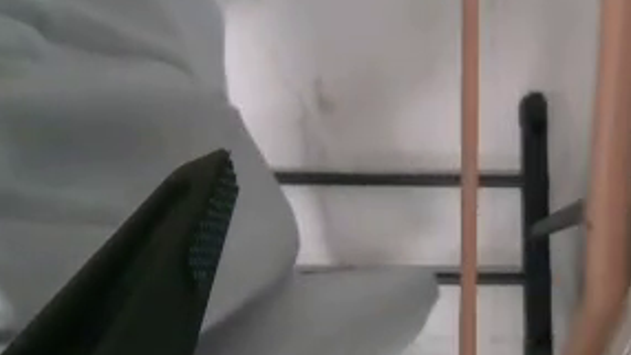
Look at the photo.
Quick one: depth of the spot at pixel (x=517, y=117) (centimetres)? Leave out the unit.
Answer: 105.6
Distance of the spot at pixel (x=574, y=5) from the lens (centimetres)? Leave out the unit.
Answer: 107.6
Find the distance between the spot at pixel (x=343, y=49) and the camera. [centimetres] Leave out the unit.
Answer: 110.2
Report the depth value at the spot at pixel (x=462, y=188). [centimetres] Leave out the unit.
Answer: 103.1
